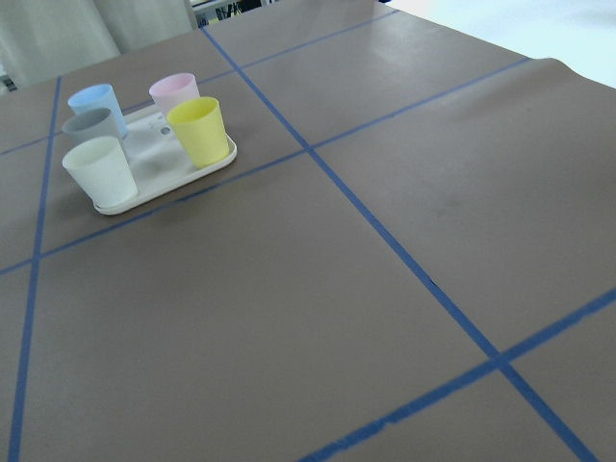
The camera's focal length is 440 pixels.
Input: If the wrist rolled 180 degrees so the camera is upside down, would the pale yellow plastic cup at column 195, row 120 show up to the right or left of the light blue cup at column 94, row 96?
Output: left
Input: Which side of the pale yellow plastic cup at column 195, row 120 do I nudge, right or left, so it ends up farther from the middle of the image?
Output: right
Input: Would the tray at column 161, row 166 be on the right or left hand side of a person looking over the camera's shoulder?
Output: left
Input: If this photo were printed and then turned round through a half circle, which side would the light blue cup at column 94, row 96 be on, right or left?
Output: right
